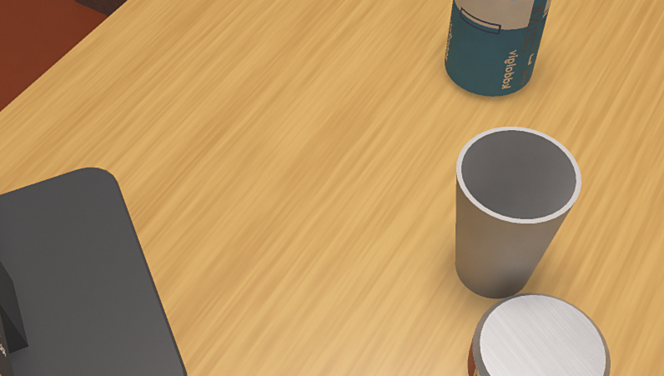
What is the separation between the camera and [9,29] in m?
2.01

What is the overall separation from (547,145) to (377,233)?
147 mm

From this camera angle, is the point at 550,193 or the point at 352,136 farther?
the point at 352,136

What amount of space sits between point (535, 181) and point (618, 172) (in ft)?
0.42

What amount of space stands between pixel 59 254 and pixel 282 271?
16.0 centimetres

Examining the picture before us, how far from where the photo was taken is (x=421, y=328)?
559mm

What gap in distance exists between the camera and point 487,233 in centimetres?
50.2

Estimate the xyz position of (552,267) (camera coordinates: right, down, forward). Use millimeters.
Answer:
(158, 57, 588)

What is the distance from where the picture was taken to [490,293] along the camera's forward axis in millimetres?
567

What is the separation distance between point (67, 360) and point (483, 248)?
0.919 feet

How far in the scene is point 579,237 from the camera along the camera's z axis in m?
0.60

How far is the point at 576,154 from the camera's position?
651 mm

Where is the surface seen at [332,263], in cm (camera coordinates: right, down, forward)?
(0.0, 5.5, 59.1)

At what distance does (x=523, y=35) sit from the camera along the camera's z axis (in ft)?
2.07

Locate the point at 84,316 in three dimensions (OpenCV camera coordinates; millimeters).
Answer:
(-168, 87, 556)

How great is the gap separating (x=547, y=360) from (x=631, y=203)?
0.18 metres

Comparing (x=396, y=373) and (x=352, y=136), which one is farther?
(x=352, y=136)

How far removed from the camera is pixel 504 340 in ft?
1.69

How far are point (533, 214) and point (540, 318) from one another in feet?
0.25

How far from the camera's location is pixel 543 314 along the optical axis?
0.53 m
